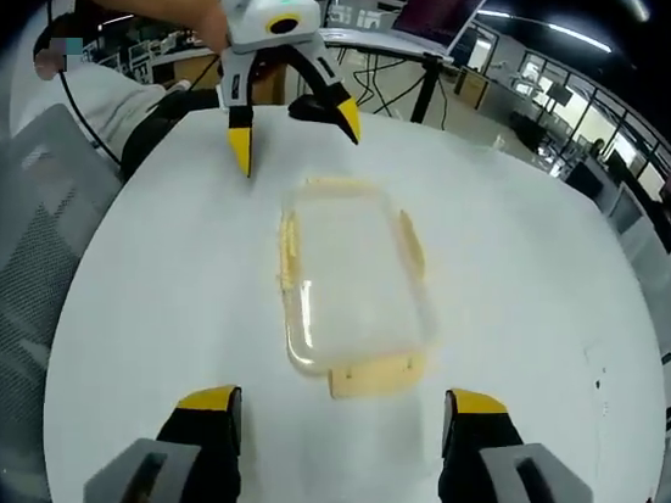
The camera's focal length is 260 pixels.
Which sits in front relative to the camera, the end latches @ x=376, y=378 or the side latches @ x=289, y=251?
end latches
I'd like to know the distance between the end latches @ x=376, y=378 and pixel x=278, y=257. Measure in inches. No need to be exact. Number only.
5
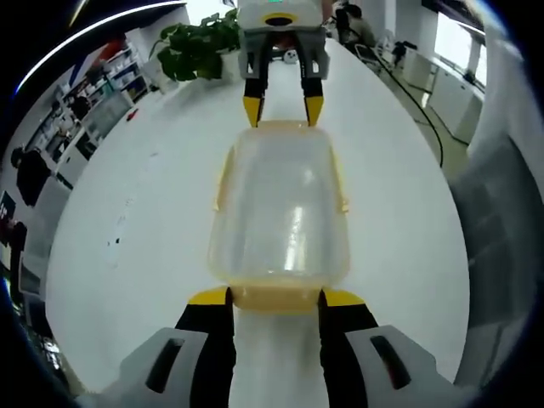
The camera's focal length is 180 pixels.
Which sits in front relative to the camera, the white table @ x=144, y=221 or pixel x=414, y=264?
pixel x=414, y=264
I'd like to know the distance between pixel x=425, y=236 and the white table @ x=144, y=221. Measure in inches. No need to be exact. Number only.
17
